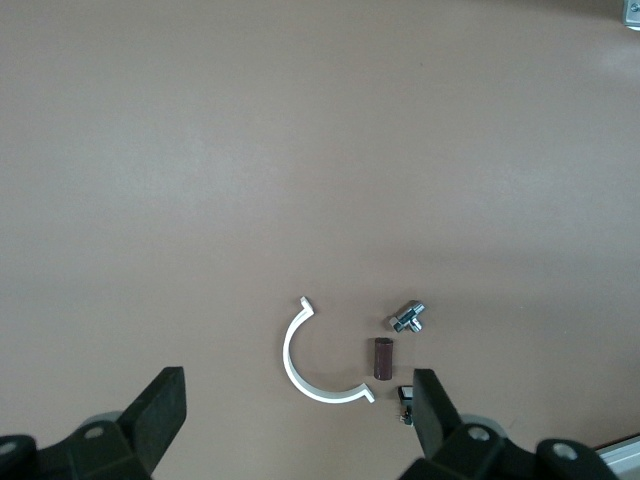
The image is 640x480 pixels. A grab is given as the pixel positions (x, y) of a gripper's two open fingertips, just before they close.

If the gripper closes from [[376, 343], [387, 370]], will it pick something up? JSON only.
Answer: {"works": false, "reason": "too_narrow"}

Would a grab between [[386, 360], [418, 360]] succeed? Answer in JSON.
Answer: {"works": false, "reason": "finger_hits_object"}

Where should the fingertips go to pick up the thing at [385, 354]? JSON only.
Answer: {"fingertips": [[367, 357], [396, 357]]}

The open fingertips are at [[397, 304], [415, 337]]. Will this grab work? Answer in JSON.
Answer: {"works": true}

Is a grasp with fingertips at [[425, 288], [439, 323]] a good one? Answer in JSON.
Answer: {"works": false, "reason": "misses"}

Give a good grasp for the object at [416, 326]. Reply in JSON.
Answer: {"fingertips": [[399, 304], [419, 333]]}

